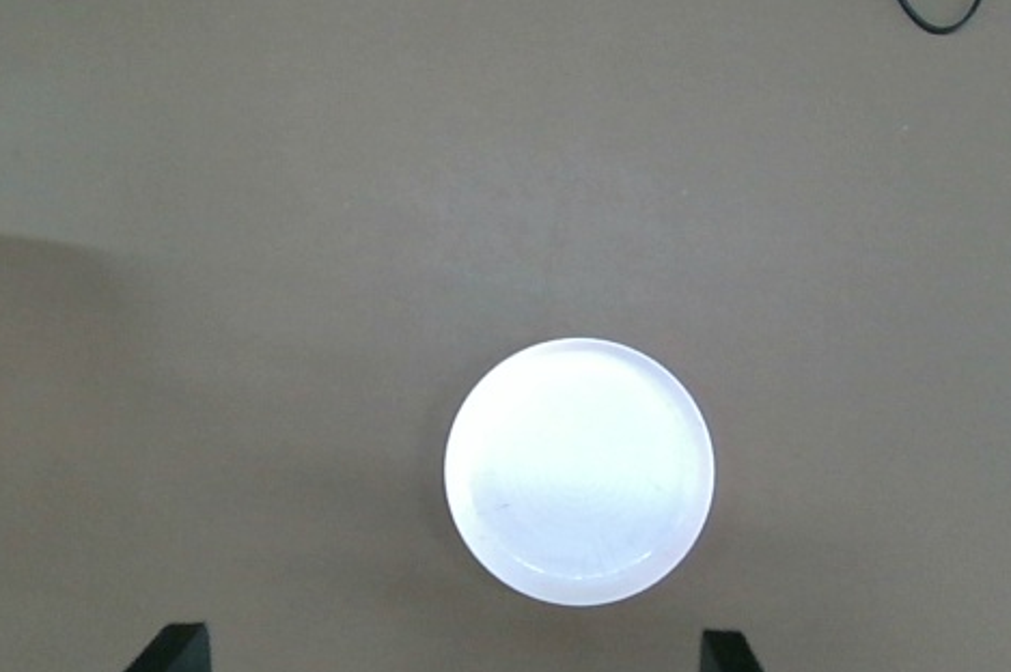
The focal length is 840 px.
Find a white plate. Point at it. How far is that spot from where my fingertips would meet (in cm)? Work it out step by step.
Where the fingertips would meet: at (463, 649), depth ≈ 16.4 cm
White plate: at (578, 451), depth ≈ 58.3 cm
Ahead = object depth − fingertip depth = 58.3 − 16.4 = 41.9 cm
Right of the fingertips ≈ 5.3 cm
Down from the fingertips ≈ 1.4 cm
Straight-line distance = √(ahead² + right² + down²) = √(41.9² + 5.3² + 1.4²) = 42.3 cm
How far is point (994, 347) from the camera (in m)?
0.576
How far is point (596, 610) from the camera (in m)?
0.590
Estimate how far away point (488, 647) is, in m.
0.593
